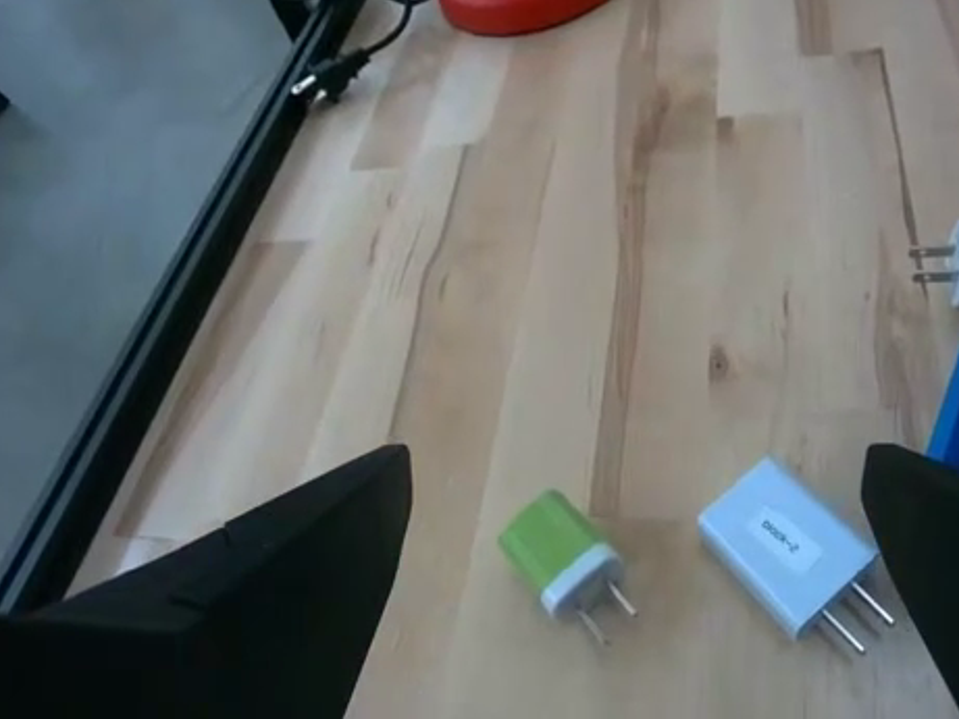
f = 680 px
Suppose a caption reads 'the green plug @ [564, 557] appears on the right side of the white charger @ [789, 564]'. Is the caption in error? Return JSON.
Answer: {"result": "yes"}
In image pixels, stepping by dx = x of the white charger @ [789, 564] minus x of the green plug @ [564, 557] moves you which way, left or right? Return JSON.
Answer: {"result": "right"}
